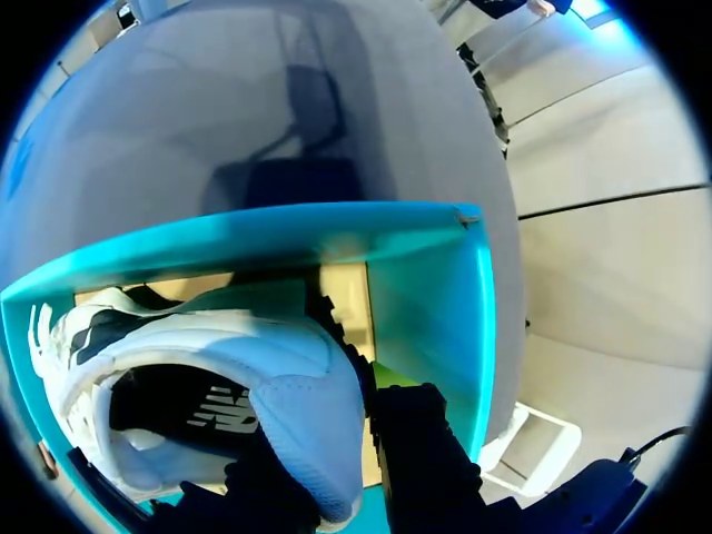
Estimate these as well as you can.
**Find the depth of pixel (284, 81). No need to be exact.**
192 mm

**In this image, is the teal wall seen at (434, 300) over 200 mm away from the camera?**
no

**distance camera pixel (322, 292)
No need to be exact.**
198 mm

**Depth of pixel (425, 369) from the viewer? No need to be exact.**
121 mm

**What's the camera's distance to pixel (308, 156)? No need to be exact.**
201 mm

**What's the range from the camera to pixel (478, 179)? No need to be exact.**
251 mm

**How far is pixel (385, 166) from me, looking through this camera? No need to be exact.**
219 mm

